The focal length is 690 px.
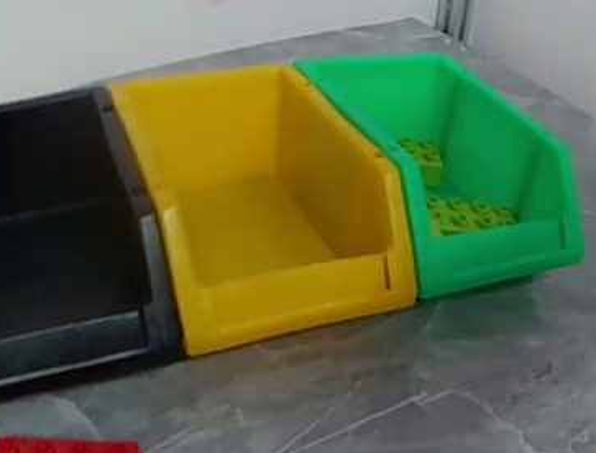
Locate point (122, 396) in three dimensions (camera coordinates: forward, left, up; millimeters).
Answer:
(314, 83, -80)

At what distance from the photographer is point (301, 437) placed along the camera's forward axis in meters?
0.304

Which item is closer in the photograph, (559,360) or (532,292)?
(559,360)

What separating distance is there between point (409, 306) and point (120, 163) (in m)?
0.160

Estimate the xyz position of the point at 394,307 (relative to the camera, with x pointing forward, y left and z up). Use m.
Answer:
(0.341, -0.048, -0.040)

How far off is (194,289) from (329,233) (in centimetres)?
12.6

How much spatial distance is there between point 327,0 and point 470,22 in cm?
19.7

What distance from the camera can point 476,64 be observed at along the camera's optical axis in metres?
0.686

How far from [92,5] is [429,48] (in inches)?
13.80

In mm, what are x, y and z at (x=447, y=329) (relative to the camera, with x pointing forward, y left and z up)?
(370, -82, -55)

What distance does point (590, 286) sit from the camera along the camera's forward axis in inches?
16.11

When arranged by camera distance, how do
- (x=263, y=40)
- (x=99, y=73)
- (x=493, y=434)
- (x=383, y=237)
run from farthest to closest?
(x=263, y=40) > (x=99, y=73) > (x=383, y=237) > (x=493, y=434)

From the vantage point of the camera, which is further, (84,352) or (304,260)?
(304,260)

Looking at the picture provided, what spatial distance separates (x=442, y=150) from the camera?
19.36 inches

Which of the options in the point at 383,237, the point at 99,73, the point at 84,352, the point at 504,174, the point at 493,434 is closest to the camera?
the point at 84,352

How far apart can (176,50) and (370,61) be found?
9.33 inches

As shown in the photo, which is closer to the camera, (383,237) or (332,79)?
(383,237)

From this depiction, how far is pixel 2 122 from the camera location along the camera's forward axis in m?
0.376

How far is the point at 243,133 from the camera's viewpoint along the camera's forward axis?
449mm

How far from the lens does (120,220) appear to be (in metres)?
0.347

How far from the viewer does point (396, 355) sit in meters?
0.351

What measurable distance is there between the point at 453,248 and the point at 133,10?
375 millimetres

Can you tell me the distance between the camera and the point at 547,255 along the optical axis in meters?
0.377
